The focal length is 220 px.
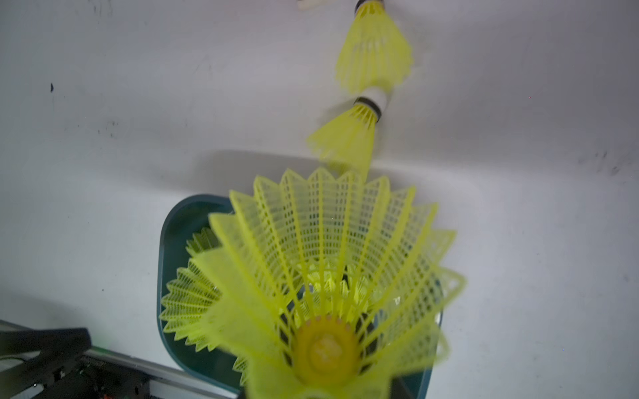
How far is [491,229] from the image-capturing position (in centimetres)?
20.5

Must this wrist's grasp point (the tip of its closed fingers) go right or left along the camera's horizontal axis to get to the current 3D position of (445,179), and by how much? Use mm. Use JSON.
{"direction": "right", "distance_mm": 116}

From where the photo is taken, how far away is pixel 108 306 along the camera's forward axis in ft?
1.040

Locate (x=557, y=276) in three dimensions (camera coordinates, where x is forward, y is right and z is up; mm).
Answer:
(197, 209, -64)

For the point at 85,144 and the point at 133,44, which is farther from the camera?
the point at 85,144

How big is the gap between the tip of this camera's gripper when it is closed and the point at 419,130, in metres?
0.184

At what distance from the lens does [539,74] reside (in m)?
0.188

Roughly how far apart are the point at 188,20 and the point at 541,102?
360mm

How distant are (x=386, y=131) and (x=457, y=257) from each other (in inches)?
5.16

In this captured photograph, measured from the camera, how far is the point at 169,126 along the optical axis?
269 millimetres

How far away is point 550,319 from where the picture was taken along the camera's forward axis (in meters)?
0.201

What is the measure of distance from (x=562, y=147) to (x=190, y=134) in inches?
14.40

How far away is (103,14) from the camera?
0.277 m

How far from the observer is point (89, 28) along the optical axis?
0.284 meters

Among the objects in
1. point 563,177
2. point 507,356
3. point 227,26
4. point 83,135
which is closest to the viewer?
point 563,177

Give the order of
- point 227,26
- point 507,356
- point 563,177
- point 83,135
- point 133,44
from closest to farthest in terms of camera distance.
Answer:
point 563,177
point 507,356
point 227,26
point 133,44
point 83,135

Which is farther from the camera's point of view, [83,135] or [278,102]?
[83,135]

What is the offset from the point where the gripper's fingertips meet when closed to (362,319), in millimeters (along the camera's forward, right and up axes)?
(5, 18, 0)

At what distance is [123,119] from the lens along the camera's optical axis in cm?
28.3

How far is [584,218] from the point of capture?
18.9cm

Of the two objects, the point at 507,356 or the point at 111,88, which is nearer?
the point at 507,356

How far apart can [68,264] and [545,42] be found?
611mm

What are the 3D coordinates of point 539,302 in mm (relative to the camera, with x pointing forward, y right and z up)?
(202, 199, -88)

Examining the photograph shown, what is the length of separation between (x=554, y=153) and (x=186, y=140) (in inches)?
14.47

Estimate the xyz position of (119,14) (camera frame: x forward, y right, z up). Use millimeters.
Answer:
(272, -244, 209)

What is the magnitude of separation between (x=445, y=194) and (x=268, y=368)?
0.659 feet

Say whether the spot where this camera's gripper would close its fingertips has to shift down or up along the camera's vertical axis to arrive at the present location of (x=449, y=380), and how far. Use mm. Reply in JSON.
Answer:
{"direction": "down", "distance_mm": 121}
